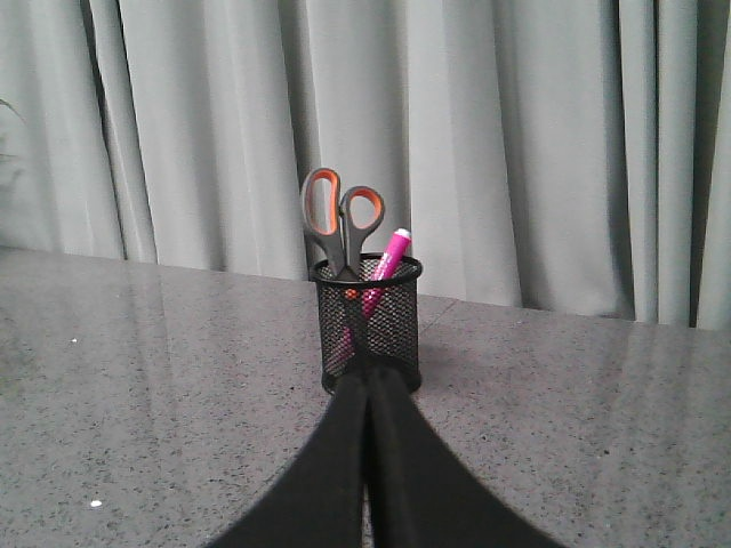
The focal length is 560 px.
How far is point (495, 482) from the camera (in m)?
0.328
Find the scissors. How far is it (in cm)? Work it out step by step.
Location: (340, 239)
Edge pixels: (303, 211), (366, 237)
Span in pixels = √((366 − 303)² + (237 − 211)²) = 68 px
True span ≈ 5.9 cm
Distance from the camera = focal length × true span ÷ span in pixels = 560 × 5.9 ÷ 68 = 48.6 cm
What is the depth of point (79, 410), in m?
0.428
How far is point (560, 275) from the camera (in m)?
0.645
